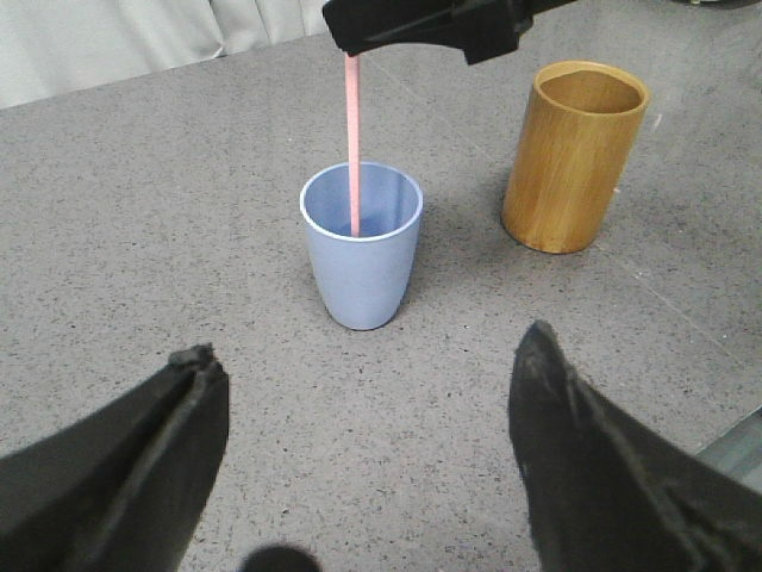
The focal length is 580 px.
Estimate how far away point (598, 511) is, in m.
0.083
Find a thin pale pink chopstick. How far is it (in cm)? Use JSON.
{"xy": [350, 62], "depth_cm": 31.8}
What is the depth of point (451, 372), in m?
0.405
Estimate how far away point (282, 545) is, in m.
0.325
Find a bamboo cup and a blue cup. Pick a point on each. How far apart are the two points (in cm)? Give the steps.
Bamboo cup: at (597, 104), depth ≈ 46.3 cm
Blue cup: at (361, 273), depth ≈ 36.7 cm
Difference in the image plane ≈ 22.5 cm
Depth difference = 46.3 − 36.7 = 9.6 cm
Total distance = √(difference in the image plane² + depth difference²) = √(22.5² + 9.6²) = 24.5 cm
